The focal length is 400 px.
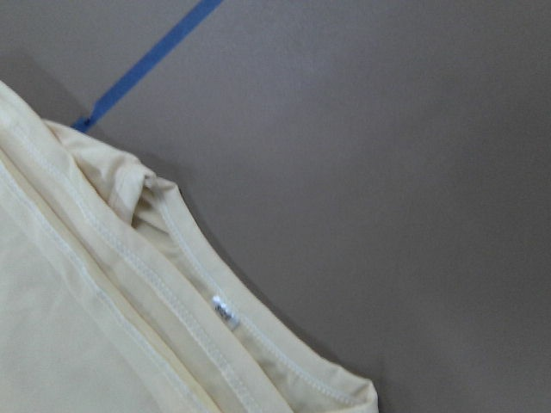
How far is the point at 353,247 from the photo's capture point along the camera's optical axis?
0.21 metres

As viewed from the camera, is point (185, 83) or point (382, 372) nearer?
point (382, 372)

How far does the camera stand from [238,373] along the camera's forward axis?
8.51 inches

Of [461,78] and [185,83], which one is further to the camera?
[185,83]

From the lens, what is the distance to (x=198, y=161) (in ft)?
0.76

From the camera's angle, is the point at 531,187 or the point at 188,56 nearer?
the point at 531,187

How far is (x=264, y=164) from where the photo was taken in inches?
8.79

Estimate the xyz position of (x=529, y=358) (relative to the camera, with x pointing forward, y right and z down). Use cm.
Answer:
(19.4, 12.4, 7.5)

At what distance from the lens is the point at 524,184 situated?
0.652ft

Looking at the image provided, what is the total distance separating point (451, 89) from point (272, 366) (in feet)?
0.57

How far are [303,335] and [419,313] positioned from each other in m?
0.06

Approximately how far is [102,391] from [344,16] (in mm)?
255

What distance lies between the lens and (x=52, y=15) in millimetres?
253

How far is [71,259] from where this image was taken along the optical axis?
0.786 feet

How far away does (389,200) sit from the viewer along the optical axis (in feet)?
0.69

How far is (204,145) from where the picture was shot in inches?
9.06

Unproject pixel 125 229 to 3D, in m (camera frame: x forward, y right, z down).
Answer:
(0.233, -0.088, 0.014)

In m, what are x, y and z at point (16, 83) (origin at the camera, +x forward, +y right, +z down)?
(0.254, -0.166, -0.078)

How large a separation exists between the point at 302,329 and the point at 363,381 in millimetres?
40

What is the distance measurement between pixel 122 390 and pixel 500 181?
0.24 metres
